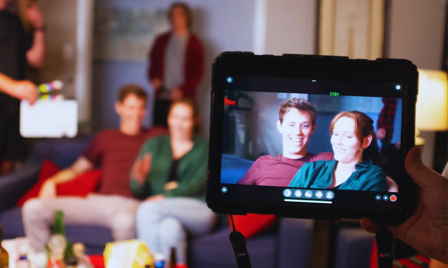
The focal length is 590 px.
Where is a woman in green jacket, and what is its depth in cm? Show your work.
Location: (172, 185)
Edges: (167, 257), (180, 101)
Apparent size = sqrt((180 - 167)^2 + (257 - 101)^2) = 157 px
Physical size ≈ 84.0 cm
Distance from the camera = focal length * physical size / apparent size = 590 * 84.0 / 157 = 315.7 cm
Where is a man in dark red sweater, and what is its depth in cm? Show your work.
Location: (112, 180)
Edges: (38, 251), (147, 95)
Apparent size = sqrt((147 - 38)^2 + (251 - 95)^2) = 190 px
Physical size ≈ 106.3 cm
Distance from the camera = focal length * physical size / apparent size = 590 * 106.3 / 190 = 330.1 cm
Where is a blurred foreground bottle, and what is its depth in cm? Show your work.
Location: (22, 253)
Edges: (21, 237), (23, 267)
Apparent size = sqrt((23 - 21)^2 + (267 - 237)^2) = 30 px
Physical size ≈ 12.0 cm
Distance from the camera = focal length * physical size / apparent size = 590 * 12.0 / 30 = 236.0 cm
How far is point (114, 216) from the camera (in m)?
3.065
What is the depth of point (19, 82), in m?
3.985
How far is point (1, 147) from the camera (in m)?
3.849
